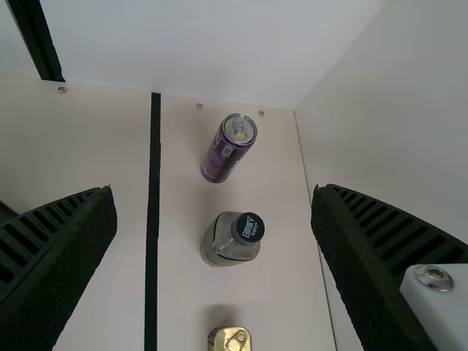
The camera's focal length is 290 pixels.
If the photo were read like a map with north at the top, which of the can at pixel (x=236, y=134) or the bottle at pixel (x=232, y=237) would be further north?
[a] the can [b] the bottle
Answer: [a]
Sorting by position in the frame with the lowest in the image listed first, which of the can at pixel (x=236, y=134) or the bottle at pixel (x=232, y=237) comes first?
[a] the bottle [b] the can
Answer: [a]
